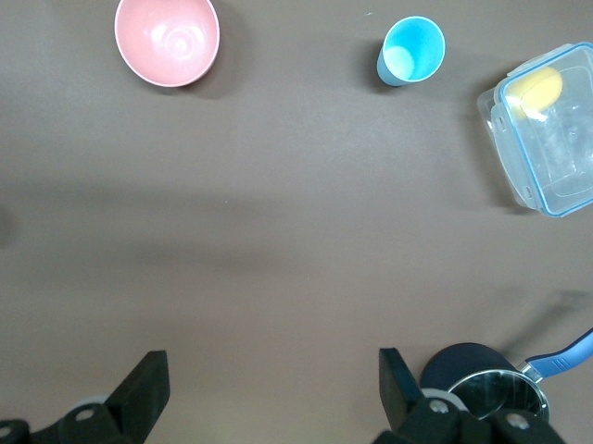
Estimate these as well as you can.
<question>For the spot at pixel (260, 234) and the spot at pixel (146, 77), whose distance to the camera is larger?</question>
<answer>the spot at pixel (260, 234)</answer>
<question>Checking: how far is the spot at pixel (260, 234) from the black pot seen at (465, 363)?</question>
<answer>About 0.372 m, straight-line.</answer>
<question>Could you work out the distance between the spot at pixel (525, 390) and the spot at pixel (146, 77)?</question>
<answer>0.705 m or so.</answer>
<question>Along the viewing direction, how far away is the black pot seen at (465, 363)?</question>
<answer>0.545 m or so.</answer>
<question>What is the distance between the camera and the spot at pixel (51, 266)?</question>
<answer>I'd estimate 0.566 m.</answer>
<question>At what distance from the camera does the spot at pixel (59, 127) appear?</question>
<answer>The camera is 0.527 m from the spot at pixel (59, 127).</answer>
<question>What's the camera's distance to the spot at pixel (525, 390)?</question>
<answer>That's 0.533 m.</answer>
